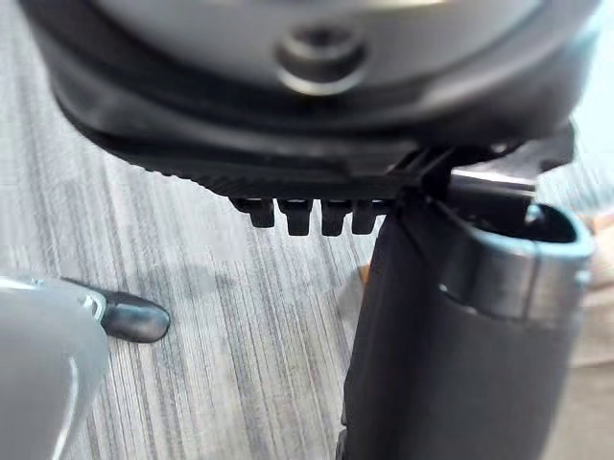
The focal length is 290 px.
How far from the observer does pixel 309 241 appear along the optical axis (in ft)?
1.968

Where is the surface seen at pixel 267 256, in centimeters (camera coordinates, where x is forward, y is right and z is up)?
(58.1, -10.7, -2.2)

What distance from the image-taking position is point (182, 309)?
542mm

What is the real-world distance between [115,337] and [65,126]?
1.365 ft

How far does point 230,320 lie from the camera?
0.558m

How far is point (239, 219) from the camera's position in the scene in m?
0.576

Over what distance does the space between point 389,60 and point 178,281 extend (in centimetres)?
58.1

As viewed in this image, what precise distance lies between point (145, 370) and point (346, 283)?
0.415 meters

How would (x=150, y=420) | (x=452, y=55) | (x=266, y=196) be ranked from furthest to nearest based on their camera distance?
1. (x=150, y=420)
2. (x=266, y=196)
3. (x=452, y=55)

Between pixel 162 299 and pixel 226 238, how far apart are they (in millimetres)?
163

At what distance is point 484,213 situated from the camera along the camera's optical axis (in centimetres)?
5.5

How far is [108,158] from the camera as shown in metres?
0.561

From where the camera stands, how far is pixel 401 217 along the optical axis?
63mm

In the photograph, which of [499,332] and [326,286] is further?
[326,286]

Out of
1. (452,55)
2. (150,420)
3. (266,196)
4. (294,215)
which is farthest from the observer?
(150,420)

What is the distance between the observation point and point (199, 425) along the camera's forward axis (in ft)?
1.751

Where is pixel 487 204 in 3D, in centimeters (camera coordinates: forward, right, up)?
(5.4, 3.2, 0.8)

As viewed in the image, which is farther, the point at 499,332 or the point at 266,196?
the point at 266,196

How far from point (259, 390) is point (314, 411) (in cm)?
11.8

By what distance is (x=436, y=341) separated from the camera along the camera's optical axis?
50mm

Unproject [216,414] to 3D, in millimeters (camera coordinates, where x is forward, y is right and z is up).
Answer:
(541, -195, -319)

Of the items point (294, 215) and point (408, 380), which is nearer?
point (408, 380)

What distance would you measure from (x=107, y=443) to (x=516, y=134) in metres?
0.718
